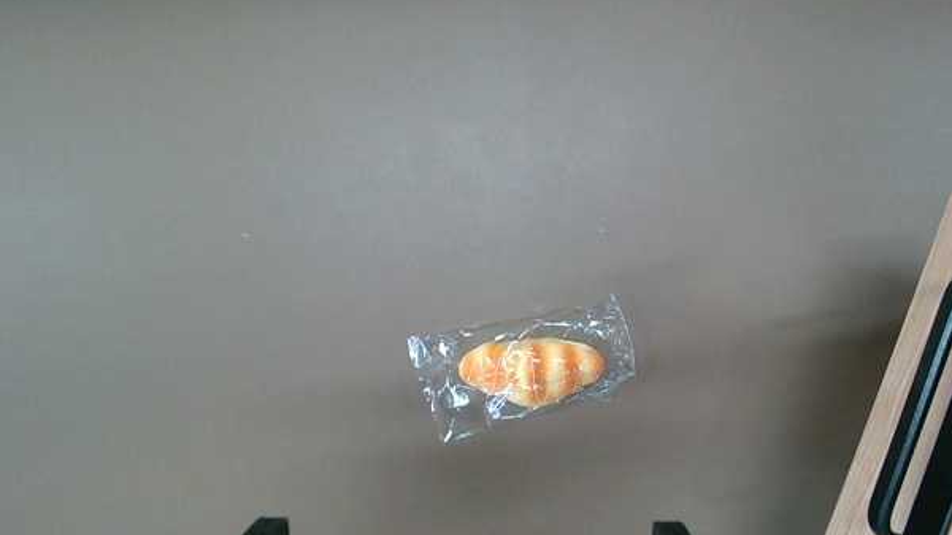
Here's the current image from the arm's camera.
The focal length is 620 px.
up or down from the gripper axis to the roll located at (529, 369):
down
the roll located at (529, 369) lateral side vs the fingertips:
right
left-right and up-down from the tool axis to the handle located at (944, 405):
right: 258 mm, down: 36 mm
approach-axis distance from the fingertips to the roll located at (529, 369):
377 mm
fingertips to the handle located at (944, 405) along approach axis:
178 mm
